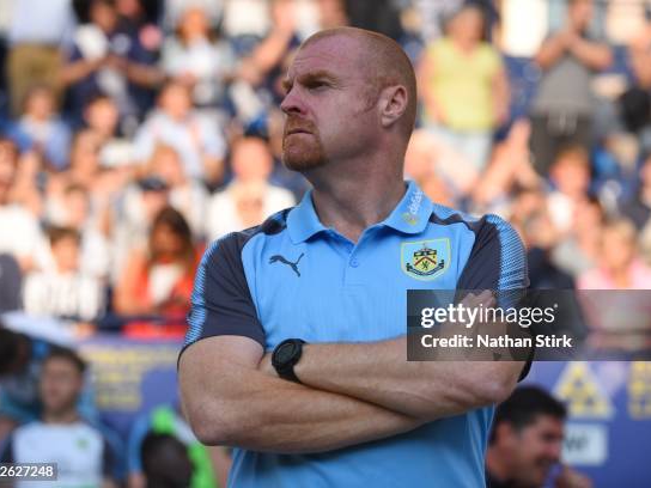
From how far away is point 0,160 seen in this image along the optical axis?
18.3m

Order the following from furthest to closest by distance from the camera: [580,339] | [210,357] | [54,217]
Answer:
[54,217] → [580,339] → [210,357]

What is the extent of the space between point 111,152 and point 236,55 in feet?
6.16

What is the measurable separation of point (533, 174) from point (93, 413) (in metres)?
6.00

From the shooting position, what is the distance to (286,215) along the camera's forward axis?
725 centimetres

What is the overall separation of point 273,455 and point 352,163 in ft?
3.07

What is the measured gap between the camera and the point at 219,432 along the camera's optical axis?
643 cm

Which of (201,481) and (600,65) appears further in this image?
(600,65)

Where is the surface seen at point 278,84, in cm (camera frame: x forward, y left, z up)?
(2016, 37, 124)

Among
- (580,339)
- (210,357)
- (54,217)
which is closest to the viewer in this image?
(210,357)

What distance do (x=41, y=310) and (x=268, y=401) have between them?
972 cm

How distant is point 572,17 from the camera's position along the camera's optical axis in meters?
21.3

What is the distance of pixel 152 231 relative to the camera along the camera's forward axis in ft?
56.1

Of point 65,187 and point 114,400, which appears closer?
point 114,400

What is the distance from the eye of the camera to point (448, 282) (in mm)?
6733

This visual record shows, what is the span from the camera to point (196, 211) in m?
18.2

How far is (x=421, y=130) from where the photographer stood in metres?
19.9

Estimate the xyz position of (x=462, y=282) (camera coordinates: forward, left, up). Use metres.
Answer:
(6.72, -0.36, -0.10)

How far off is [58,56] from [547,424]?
8712 millimetres

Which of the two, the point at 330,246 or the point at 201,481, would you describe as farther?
the point at 201,481

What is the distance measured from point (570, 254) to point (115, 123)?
12.3ft

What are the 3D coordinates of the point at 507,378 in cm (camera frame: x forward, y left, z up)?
(645, -45, -34)

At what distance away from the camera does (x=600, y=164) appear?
20.3 m
